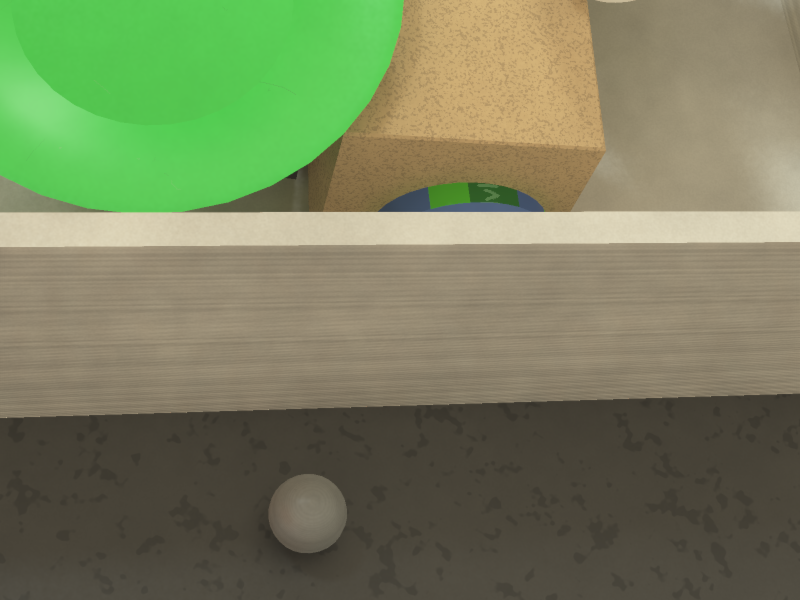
Distance of the surface at (370,83) from the lens? No need to be exact. Say it as you would aloud.
Answer:
Four hundred twenty-one millimetres.
What is the direct line distance between the ball at (307,513) and the surface at (109,352)? No need to be exact. Say it as you would aloud.
Answer:
Seventy-nine millimetres.
What is the depth value of the ball at (307,513)? No need to be exact. Say it as you would aloud.
Answer:
Four hundred thirty-seven millimetres.
Give me the range from the camera to the surface at (116,164). No need to be exact. Say it as you would aloud.
Answer:
Four hundred eleven millimetres.
Say whether the surface at (503,73) is located less than 320 millimetres from the camera that shot this. Write 1 for yes and 0 for no.
Answer:
0
How far off is the surface at (124,446) from whoever took this picture? No need to be exact. Say it as you would aloud.
Answer:
Four hundred sixty-one millimetres.
what's the real distance the surface at (116,164) to the surface at (370,83)
No need to be exact. Say it as you would aloud.
Answer:
Seventy-nine millimetres.
Tell me the distance between the surface at (375,404) and the surface at (503,73). No need to be exact. Say it as you would aloud.
Answer:
One hundred twenty-one millimetres.
